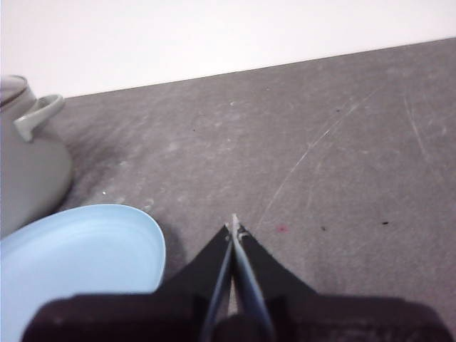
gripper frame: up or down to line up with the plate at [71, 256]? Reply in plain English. Shift down.
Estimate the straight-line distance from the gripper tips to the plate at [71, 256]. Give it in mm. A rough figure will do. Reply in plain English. I estimate 242mm.
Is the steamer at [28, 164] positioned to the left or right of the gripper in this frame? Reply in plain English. Left!
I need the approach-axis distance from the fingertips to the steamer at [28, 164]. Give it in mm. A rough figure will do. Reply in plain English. About 198mm.
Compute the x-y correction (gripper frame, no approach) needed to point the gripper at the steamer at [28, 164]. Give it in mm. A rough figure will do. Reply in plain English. It's 211mm left and 43mm down.
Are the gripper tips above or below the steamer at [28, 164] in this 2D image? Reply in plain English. The gripper tips appear below the steamer at [28, 164] in the 2D image.
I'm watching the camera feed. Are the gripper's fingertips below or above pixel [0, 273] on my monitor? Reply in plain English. The gripper's fingertips appear above pixel [0, 273] in the image.
